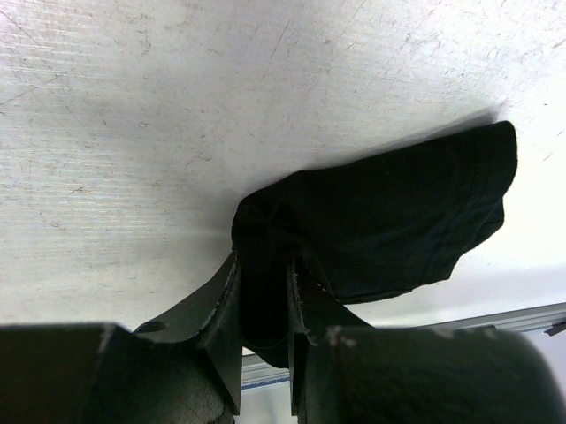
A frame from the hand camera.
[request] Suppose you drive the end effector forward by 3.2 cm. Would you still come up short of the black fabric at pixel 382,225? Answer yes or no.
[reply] no
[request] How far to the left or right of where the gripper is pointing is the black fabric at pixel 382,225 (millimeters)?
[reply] 51 mm right
